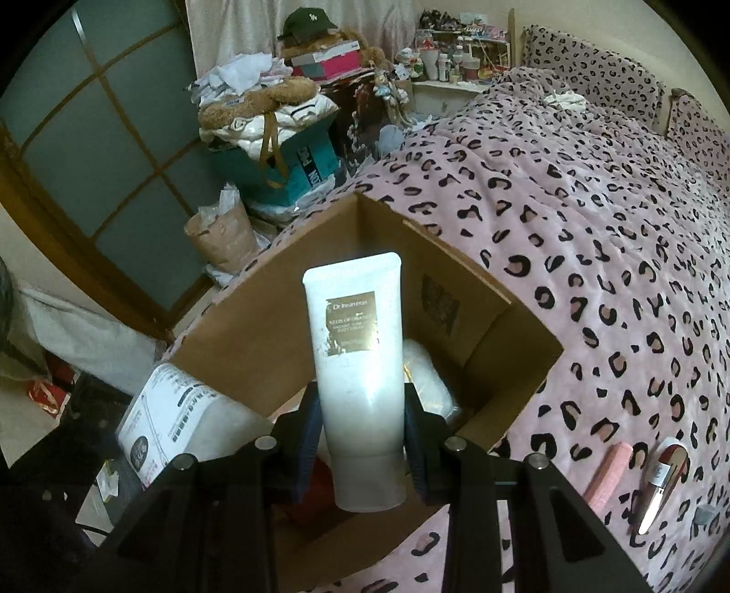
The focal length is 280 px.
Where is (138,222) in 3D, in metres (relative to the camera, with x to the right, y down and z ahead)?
(-0.903, -0.382, 0.841)

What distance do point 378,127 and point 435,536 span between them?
1.366 meters

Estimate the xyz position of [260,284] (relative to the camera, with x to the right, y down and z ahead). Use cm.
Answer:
(-5.8, -1.8, 15.6)

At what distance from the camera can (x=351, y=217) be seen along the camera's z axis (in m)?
0.164

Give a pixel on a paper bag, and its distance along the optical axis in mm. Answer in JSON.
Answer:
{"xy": [219, 237], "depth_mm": 840}

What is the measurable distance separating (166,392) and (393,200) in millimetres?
400

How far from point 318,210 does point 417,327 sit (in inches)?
12.69

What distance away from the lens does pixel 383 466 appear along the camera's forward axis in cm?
10.0

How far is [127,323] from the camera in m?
0.826

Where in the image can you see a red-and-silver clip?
[661, 479]

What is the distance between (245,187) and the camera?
882 mm

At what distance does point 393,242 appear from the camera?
159mm

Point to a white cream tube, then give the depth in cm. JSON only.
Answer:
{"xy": [353, 347], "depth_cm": 10.5}

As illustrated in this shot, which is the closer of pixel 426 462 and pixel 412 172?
pixel 426 462

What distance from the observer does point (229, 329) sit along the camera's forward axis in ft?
0.533

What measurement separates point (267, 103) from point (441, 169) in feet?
1.854

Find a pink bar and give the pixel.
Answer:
(608, 475)

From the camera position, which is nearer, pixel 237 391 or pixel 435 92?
pixel 237 391

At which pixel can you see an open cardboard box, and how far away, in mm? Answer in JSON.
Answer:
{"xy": [237, 333], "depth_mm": 170}

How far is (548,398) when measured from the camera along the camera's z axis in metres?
0.221

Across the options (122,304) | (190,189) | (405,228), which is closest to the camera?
(405,228)

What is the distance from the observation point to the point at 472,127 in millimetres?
491
